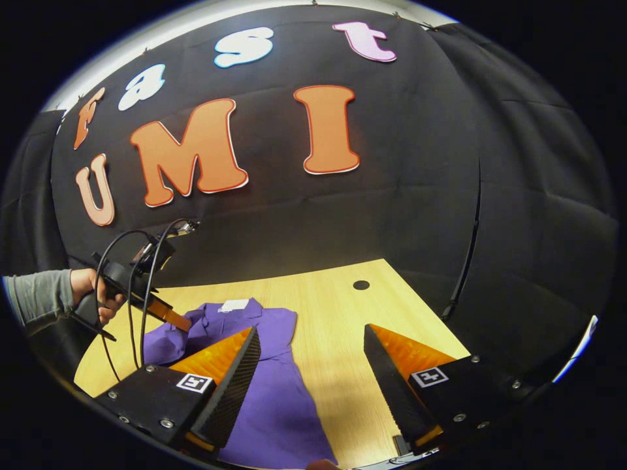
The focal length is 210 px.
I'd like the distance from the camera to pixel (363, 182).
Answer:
604 mm
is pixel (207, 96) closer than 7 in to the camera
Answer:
no
